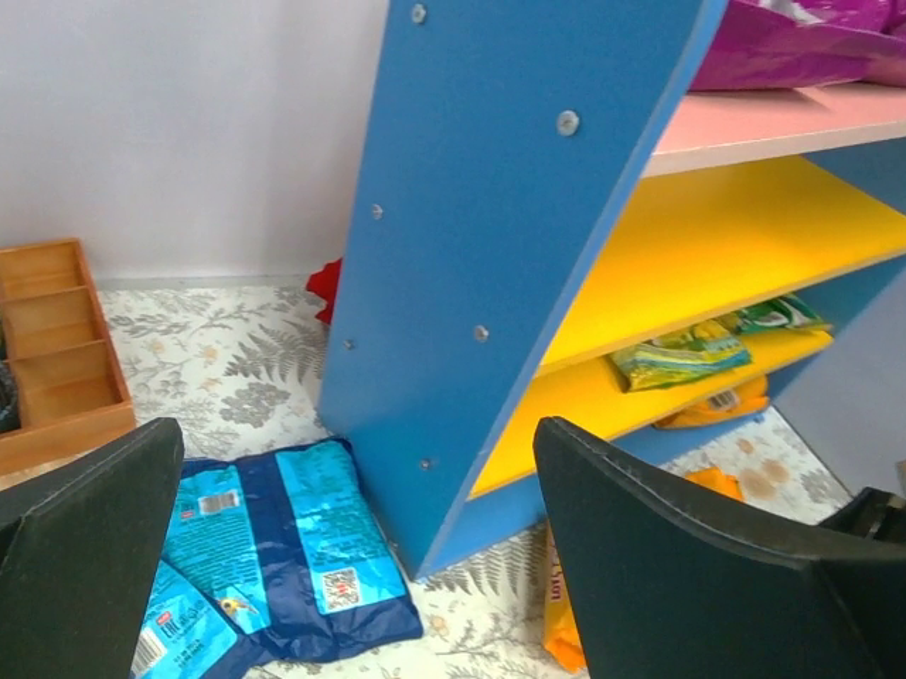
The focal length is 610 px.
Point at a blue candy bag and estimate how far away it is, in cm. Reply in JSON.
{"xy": [278, 548], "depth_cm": 47.7}
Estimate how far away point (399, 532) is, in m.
0.517
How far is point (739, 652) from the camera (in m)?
0.069
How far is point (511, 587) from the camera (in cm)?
53.5
